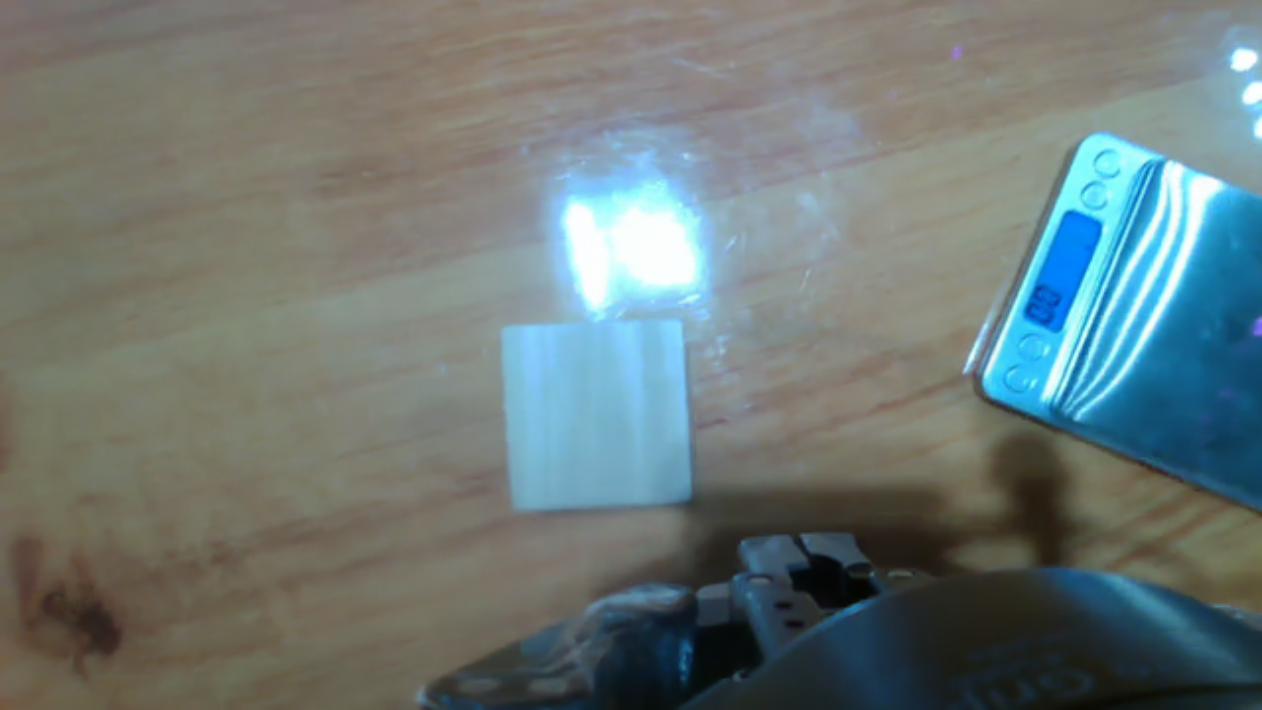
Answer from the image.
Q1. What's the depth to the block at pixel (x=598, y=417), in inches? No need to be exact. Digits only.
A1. 11

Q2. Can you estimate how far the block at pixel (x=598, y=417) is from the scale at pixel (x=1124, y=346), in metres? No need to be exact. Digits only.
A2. 0.19

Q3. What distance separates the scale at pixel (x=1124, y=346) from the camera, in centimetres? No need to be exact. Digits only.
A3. 32

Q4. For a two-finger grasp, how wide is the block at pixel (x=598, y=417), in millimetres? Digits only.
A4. 58

